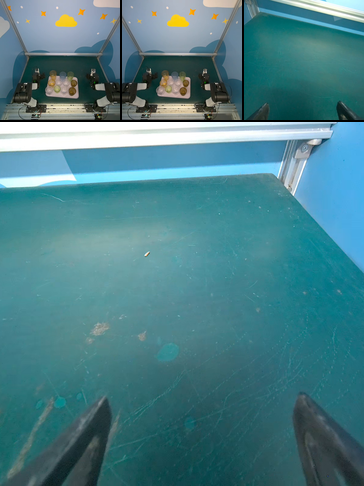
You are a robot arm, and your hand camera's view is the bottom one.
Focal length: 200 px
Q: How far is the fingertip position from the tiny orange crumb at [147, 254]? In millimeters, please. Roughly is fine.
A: 199 millimetres
